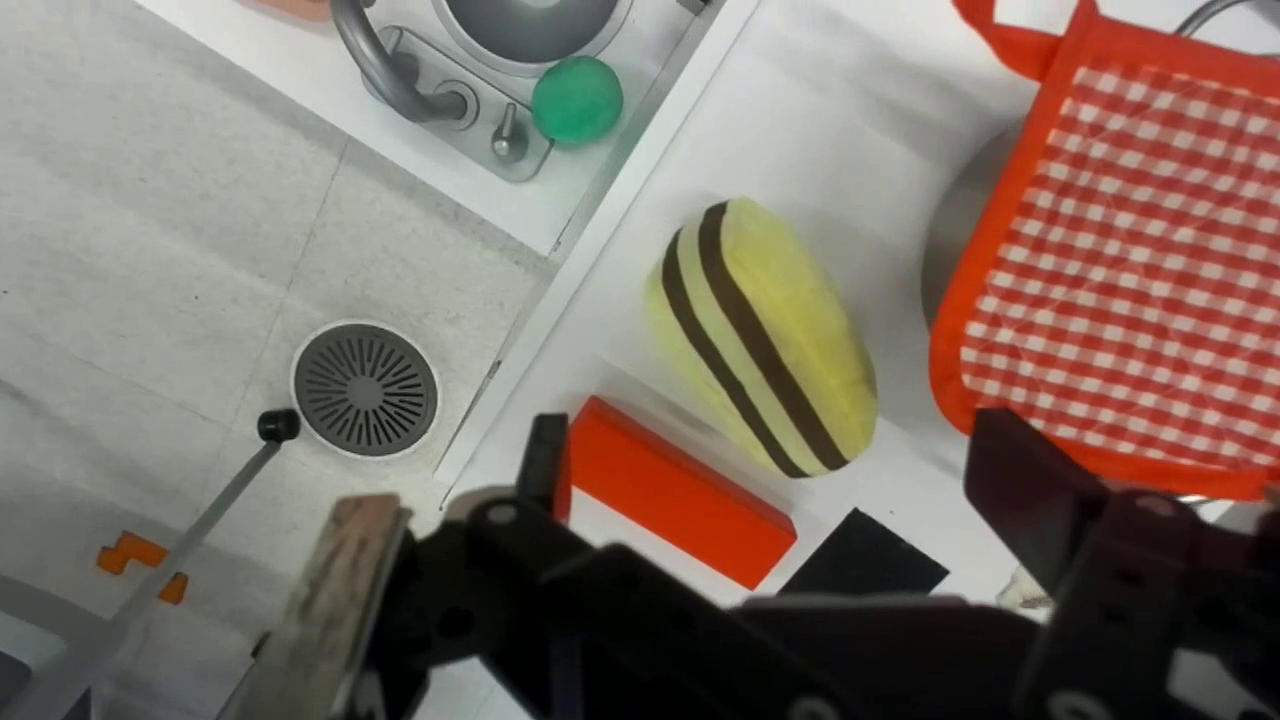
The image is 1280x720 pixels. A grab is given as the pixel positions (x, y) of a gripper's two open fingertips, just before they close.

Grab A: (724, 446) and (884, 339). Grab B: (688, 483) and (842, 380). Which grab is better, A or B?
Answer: A

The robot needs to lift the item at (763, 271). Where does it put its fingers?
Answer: [[661, 391], [860, 263]]

